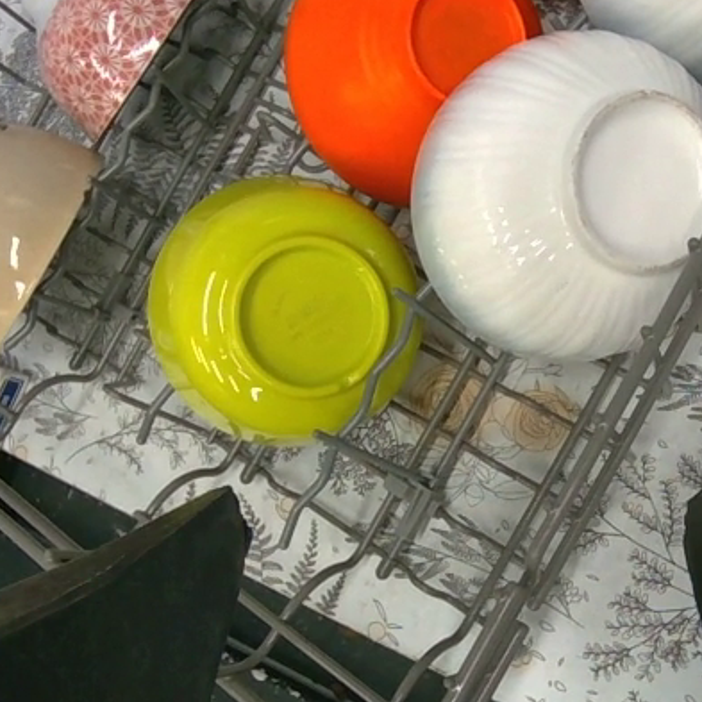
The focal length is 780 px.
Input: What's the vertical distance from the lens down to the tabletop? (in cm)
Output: 31.8 cm
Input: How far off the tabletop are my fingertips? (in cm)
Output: 17.6 cm
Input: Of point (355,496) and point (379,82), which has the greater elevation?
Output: Point (379,82)
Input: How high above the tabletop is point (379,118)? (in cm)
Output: 8.1 cm
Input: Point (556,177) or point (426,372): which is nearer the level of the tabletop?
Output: Point (426,372)
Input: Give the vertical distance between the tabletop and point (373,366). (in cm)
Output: 6.3 cm
